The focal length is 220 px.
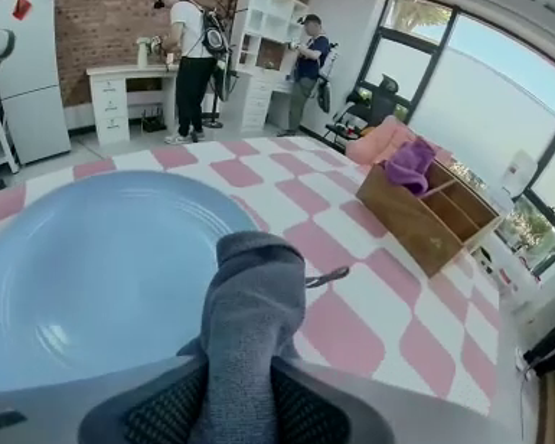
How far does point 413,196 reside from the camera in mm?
310

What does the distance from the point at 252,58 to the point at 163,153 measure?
313.6 cm

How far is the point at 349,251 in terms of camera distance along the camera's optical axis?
279 mm

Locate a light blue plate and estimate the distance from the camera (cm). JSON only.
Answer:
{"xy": [87, 277], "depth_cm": 13.9}

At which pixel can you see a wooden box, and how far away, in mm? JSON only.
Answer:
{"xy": [425, 212], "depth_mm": 295}

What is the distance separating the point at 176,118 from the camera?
7.700ft

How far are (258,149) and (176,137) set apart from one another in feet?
7.356

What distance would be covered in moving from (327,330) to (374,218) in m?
0.243

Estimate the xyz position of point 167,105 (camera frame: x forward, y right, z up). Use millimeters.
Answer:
(2295, -1259, 1442)

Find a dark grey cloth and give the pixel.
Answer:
[252,306]

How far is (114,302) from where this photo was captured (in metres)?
0.135

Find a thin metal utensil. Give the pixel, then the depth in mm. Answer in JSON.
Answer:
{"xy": [325, 277], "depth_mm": 228}

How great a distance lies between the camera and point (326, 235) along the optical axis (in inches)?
11.38

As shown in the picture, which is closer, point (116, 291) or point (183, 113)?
point (116, 291)

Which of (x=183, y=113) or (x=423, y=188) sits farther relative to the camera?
(x=183, y=113)

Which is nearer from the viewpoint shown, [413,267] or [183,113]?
[413,267]

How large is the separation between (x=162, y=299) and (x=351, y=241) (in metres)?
0.244

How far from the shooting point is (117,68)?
1633mm

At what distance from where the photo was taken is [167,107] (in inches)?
90.81

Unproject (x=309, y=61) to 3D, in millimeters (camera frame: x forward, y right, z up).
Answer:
(2575, 464, 2083)

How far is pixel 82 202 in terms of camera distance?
0.175m
